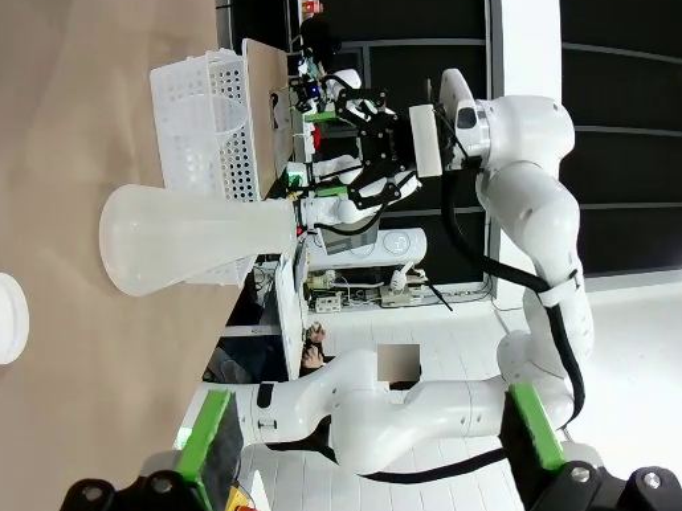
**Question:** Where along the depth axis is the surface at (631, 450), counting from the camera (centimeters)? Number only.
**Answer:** 282.2

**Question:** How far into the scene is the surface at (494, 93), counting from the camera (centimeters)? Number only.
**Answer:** 414.0

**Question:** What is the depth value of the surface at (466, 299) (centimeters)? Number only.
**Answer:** 509.0

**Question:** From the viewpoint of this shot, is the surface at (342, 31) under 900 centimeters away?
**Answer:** Yes

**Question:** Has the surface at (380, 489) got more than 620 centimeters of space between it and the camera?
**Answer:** No

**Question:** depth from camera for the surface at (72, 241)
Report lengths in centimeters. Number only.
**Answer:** 33.4

